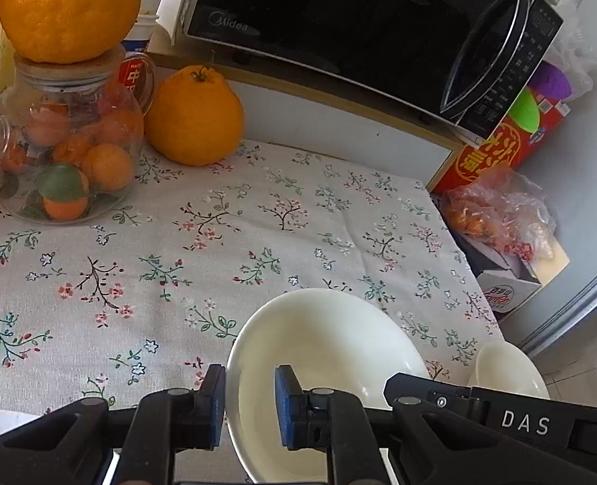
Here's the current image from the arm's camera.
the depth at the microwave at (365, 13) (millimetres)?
Roughly 371 millimetres.
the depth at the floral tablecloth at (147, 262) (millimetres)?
Roughly 282 millimetres.
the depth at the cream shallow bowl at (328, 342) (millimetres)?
Roughly 197 millimetres.
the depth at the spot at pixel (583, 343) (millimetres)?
Roughly 851 millimetres.
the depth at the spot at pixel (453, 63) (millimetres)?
Roughly 445 millimetres.
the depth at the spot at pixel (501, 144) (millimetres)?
Roughly 740 millimetres.
